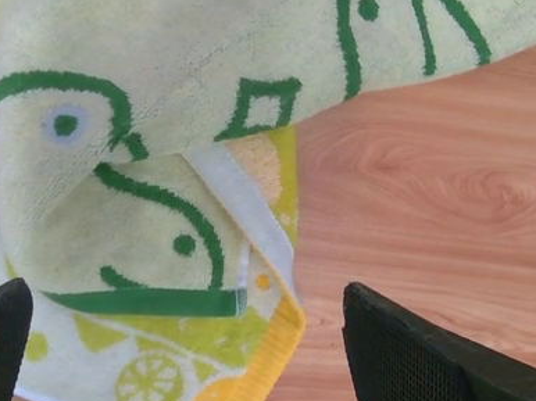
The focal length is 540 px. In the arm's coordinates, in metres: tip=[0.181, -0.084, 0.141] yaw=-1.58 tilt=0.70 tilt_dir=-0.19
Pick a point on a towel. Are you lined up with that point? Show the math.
Towel: at (261, 4)
Going straight down, the gripper lands at: (148, 218)
Error right in the image ≈ 0.054 m
Error up in the image ≈ 0.104 m
Image right, in the arm's axes = (cos(yaw), sin(yaw)) = (cos(-1.58), sin(-1.58)) = (-0.009, -1.000)
Image up, in the arm's axes = (-sin(yaw), cos(yaw)) = (1.000, -0.009)
Move = error right × image right + error up × image up = 0.054 × (-0.009, -1.000) + 0.104 × (1.000, -0.009) = (0.104, -0.055) m
Target = tip + move = (0.181, -0.084) + (0.104, -0.055) = (0.285, -0.139) m
Distance to move = √(0.104² + (-0.055)²) = 0.118 m
Lined up (within 0.02 m)? 0.118 ≥ 0.02, so no
